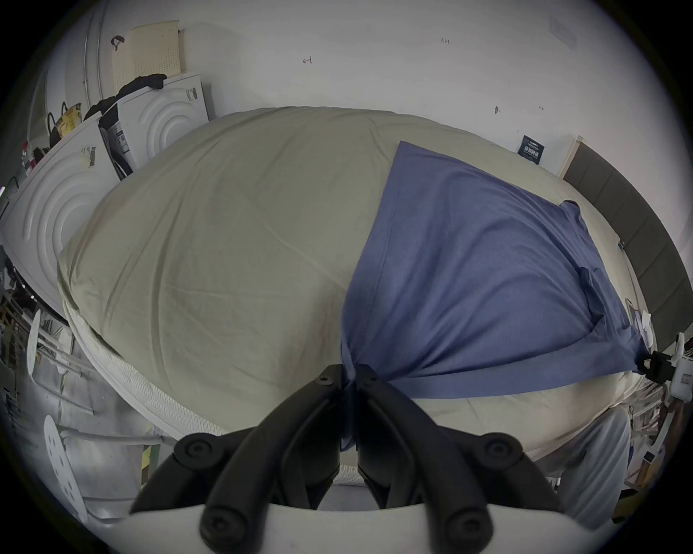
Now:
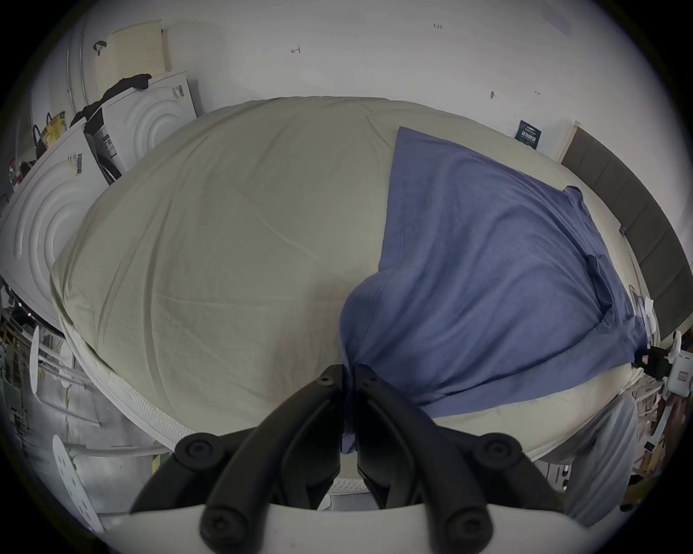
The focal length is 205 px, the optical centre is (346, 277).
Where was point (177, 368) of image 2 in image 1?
[180, 349]
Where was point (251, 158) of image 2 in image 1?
[259, 165]
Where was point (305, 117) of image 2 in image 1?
[312, 128]
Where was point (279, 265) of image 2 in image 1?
[279, 264]
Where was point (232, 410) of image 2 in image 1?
[227, 389]
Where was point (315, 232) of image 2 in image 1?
[313, 237]
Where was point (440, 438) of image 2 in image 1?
on the gripper
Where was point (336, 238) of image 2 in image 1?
[331, 243]
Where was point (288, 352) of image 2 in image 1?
[281, 339]
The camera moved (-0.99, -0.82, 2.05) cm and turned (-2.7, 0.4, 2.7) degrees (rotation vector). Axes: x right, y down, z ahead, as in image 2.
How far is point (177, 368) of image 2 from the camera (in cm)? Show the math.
Match in image 1: (180, 349)
Lens distortion: too large to triangulate
Depth ≈ 12.0 cm
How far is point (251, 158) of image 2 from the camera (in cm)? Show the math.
Match in image 1: (259, 165)
Lens distortion: too large to triangulate
Depth ≈ 28.8 cm
